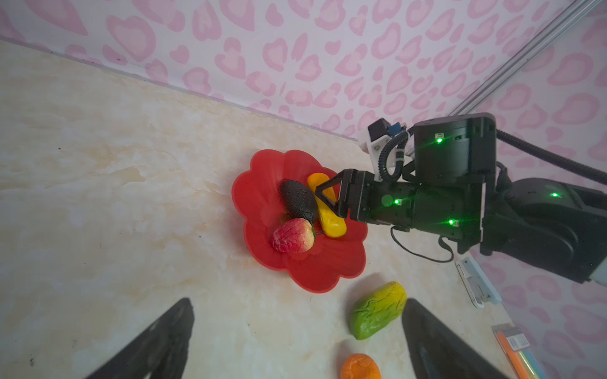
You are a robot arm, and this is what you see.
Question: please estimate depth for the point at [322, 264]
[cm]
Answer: 35.7cm from the camera.

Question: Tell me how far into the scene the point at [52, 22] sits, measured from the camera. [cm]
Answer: That's 35.5cm.

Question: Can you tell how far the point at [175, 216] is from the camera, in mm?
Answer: Looks like 306mm.

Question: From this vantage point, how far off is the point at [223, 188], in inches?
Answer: Estimated at 14.4in.

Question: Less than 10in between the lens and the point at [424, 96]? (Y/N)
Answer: N

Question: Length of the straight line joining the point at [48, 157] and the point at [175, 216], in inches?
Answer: Roughly 6.7in.

